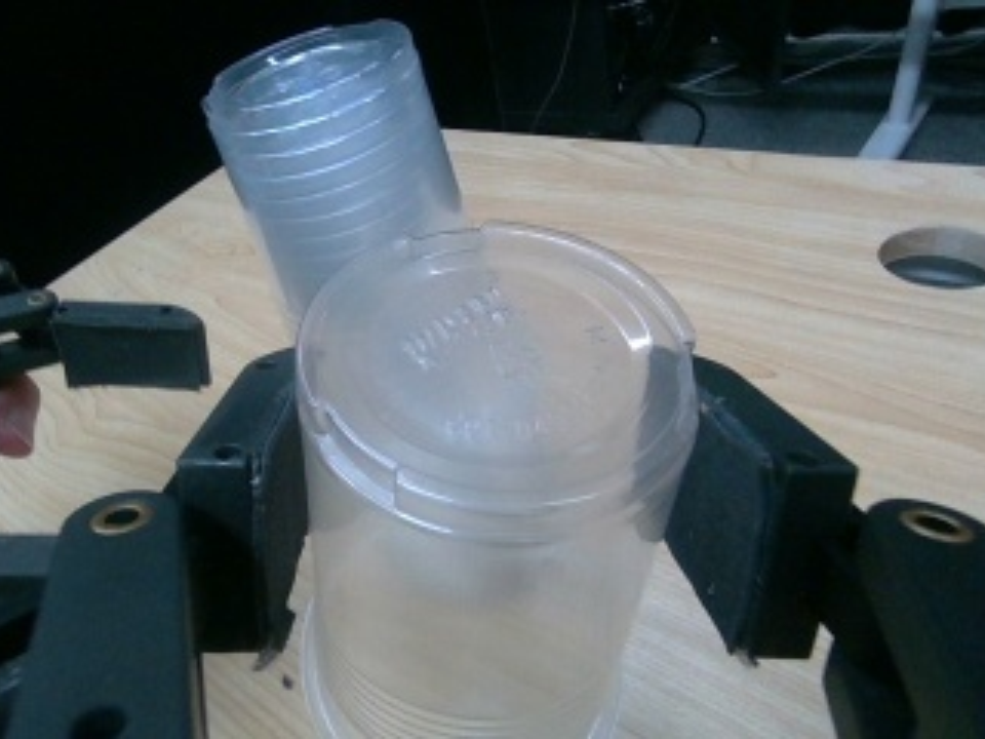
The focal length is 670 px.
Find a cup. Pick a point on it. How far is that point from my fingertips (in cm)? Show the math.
Where the fingertips would meet: pixel (467, 407), depth ≈ 11.2 cm
Cup: pixel (500, 392), depth ≈ 8.1 cm
Ahead = object depth - fingertip depth = 8.1 - 11.2 = -3.1 cm
Right of the fingertips ≈ 0.2 cm
Down from the fingertips ≈ -0.4 cm
Total distance = √(ahead² + right² + down²) = √((-3.1)² + 0.2² + (-0.4)²) = 3.1 cm
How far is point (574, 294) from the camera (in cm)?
9.0
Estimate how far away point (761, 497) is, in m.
0.072
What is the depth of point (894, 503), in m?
0.069
